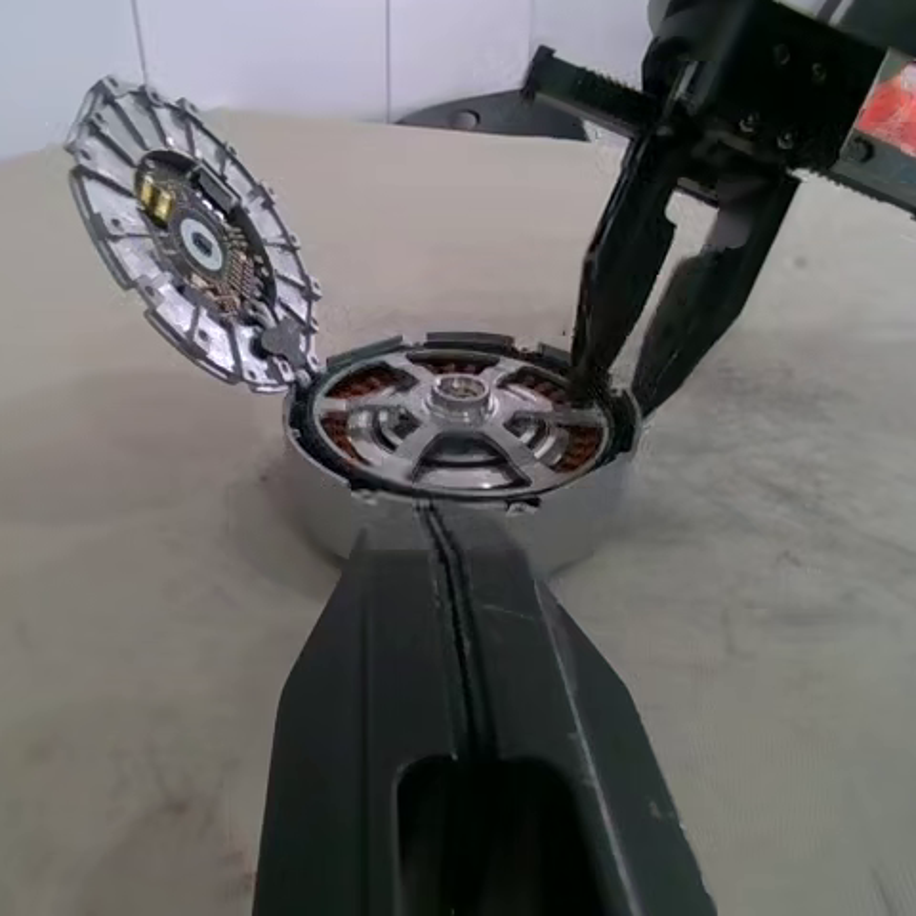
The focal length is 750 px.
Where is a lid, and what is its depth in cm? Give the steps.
Position in the image: (187, 229)
Edges: (84, 101), (308, 377)
Span in pixels = √((308 − 84)² + (377 − 101)²) = 355 px
Real span ≈ 8.5 cm
Depth = focal length × real span ÷ span in pixels = 750 × 8.5 ÷ 355 = 18.0 cm
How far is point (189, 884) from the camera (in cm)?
12.0
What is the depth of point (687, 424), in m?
0.23
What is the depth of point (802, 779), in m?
0.13
